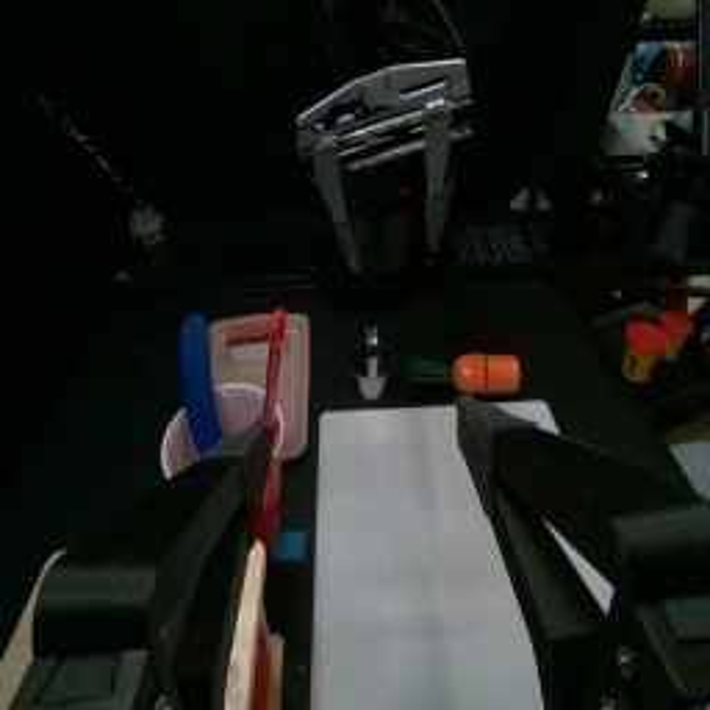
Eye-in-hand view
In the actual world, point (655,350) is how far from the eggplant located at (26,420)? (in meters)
not visible

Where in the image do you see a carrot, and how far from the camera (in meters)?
(486,373), 0.499m

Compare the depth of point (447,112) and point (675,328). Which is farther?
point (675,328)

